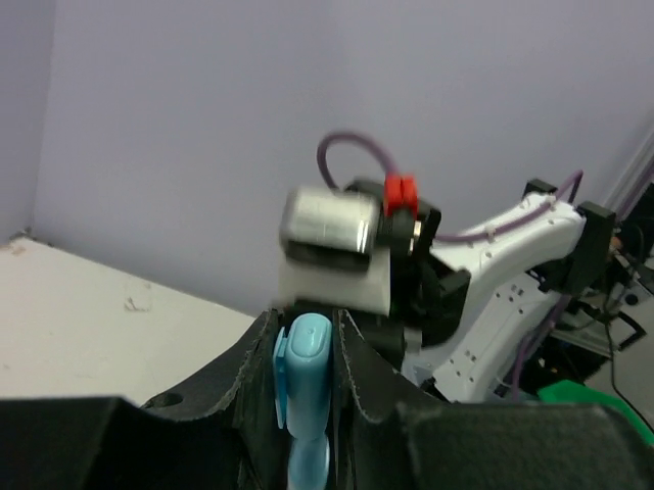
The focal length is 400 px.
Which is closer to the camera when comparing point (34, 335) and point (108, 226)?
point (34, 335)

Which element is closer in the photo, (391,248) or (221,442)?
(221,442)

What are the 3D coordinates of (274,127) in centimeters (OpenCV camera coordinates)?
(-10.5, -21.6, 71.0)

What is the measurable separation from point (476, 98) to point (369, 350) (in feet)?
2.207

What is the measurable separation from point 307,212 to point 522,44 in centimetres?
63.5

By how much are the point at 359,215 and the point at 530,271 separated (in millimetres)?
387

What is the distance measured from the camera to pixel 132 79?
68.9 cm

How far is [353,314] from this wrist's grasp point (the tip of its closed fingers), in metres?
0.063

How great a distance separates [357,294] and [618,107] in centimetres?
70.1

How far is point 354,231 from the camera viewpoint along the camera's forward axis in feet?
0.554

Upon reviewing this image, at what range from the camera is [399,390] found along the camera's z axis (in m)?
0.076

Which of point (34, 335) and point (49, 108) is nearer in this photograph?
point (34, 335)

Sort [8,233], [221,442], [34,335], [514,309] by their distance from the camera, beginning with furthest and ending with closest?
[8,233], [34,335], [514,309], [221,442]

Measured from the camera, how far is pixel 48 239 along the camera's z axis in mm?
802

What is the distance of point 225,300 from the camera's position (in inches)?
32.95

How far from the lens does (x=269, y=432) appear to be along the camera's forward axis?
0.113 m

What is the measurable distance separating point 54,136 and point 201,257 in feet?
1.132

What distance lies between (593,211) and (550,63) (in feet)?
1.175

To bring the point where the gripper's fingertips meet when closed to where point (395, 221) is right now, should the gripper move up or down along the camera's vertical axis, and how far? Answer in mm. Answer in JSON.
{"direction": "up", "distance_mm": 37}

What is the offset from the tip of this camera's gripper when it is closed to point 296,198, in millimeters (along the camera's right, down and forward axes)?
(-8, -46, 29)

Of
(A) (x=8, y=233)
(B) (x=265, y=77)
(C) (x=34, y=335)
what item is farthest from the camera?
(A) (x=8, y=233)

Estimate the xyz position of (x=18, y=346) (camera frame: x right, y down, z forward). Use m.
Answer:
(-0.424, 0.133, 0.531)

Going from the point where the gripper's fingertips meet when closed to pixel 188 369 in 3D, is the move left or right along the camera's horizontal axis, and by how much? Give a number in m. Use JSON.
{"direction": "left", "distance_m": 0.215}

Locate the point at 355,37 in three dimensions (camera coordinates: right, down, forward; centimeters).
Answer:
(3.5, -34.5, 64.6)

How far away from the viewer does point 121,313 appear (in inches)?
25.96

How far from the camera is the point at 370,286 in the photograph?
0.195 metres

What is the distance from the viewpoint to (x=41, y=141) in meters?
0.725
